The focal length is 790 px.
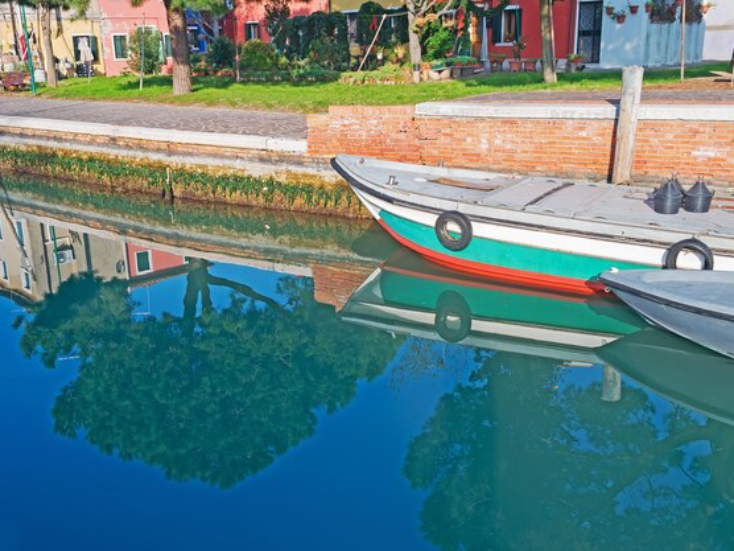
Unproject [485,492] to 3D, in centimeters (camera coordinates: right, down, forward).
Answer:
(95, 173, 637)

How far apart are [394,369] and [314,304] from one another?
225 centimetres

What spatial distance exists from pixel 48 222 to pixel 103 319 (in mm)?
5054

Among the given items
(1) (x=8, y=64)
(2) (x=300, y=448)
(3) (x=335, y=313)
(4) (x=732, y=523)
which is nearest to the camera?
(4) (x=732, y=523)

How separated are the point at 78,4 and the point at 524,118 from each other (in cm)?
1489

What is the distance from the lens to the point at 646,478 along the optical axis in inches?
257

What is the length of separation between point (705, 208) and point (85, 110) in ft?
52.9

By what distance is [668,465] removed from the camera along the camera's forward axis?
671 cm

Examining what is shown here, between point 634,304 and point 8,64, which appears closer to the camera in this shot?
point 634,304

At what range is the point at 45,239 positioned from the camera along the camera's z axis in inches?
534

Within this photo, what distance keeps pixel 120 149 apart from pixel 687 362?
1168 cm

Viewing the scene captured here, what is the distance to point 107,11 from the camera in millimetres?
29576

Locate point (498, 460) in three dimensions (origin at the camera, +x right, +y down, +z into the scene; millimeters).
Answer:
(1123, 1580, 6797)

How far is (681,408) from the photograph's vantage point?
7.60m

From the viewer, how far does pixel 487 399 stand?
25.9 feet

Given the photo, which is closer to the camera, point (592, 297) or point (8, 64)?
point (592, 297)

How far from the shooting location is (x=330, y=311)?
10.3 metres

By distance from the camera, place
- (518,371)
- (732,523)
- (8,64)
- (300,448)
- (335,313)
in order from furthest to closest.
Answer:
(8,64) → (335,313) → (518,371) → (300,448) → (732,523)

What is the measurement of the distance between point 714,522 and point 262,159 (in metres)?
9.86

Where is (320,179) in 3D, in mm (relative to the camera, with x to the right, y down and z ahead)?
(-792, -1628, 13399)

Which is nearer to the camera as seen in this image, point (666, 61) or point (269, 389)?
point (269, 389)

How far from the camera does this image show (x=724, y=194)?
1012cm

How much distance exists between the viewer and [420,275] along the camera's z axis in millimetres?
11000
